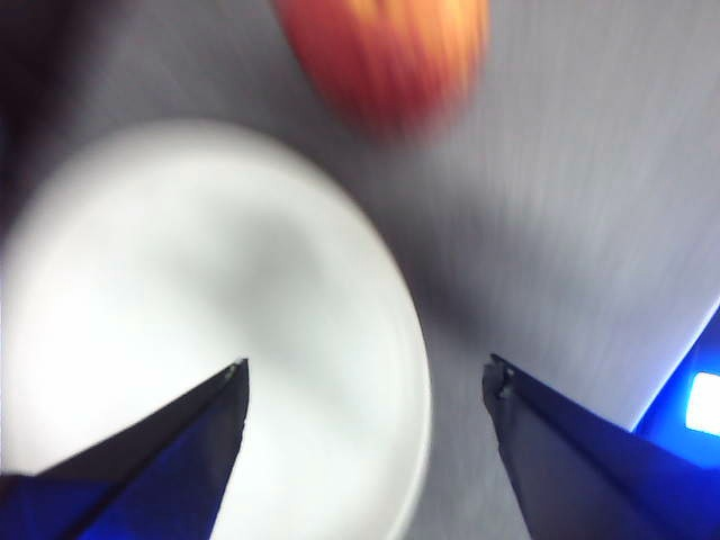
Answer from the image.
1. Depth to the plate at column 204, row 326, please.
Estimated at 8.9 inches.
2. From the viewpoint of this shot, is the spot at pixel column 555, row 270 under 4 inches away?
no
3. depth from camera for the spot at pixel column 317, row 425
Depth: 8.3 inches.
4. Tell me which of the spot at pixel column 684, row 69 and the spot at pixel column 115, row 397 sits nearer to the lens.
The spot at pixel column 684, row 69 is nearer the lens.
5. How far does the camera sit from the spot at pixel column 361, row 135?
About 8.4 inches from the camera.
